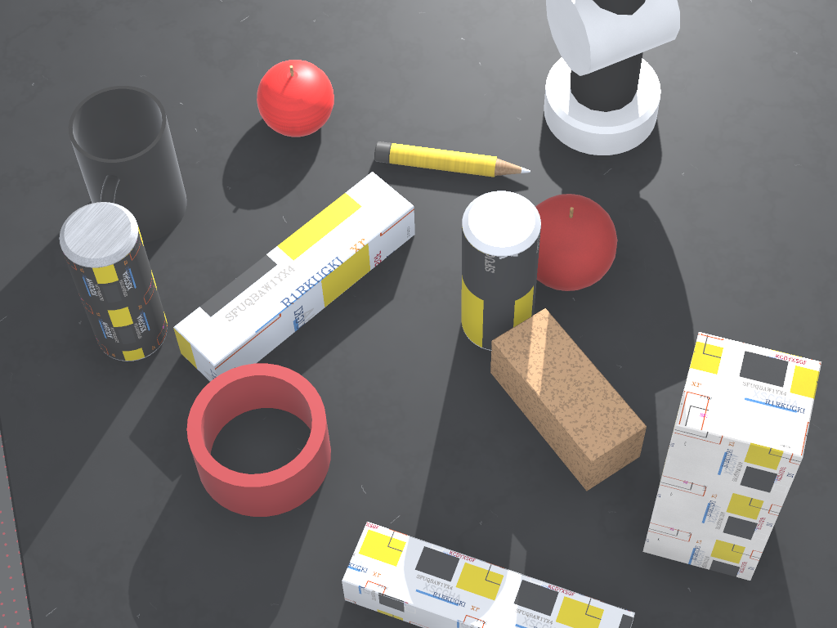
the point at column 596, row 441 observed depth ... 42 inches
the point at column 525, row 347 range from camera ... 43 inches
the box @ column 297, row 279 distance to camera ... 45 inches
distance from the box @ column 297, row 279 to the can @ column 114, row 280 ... 6 inches
the point at column 466, row 557 depth (from camera) ... 40 inches
Distance (the point at column 466, row 557, the point at column 836, row 458) ... 11 inches
estimated depth of the can @ column 114, row 280 ... 42 inches
the point at column 155, row 245 depth (from camera) ... 47 inches
